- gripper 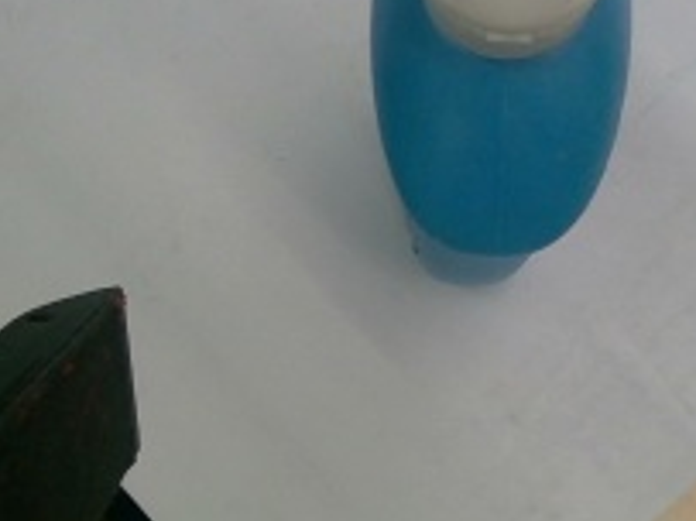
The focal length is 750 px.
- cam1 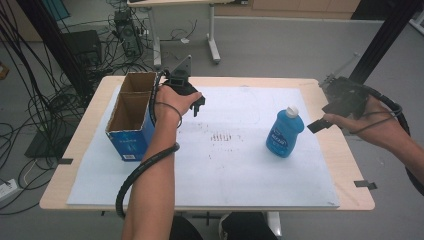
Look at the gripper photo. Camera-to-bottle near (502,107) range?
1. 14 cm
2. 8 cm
1
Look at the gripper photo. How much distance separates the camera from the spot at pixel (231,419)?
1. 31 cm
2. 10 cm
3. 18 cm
1
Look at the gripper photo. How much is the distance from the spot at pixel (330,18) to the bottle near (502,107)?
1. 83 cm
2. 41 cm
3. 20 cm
3
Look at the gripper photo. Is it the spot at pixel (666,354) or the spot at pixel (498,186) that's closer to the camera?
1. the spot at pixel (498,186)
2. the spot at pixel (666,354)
1
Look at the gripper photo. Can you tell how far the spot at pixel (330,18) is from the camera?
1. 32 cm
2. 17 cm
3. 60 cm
1
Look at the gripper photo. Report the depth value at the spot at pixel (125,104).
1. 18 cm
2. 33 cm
2
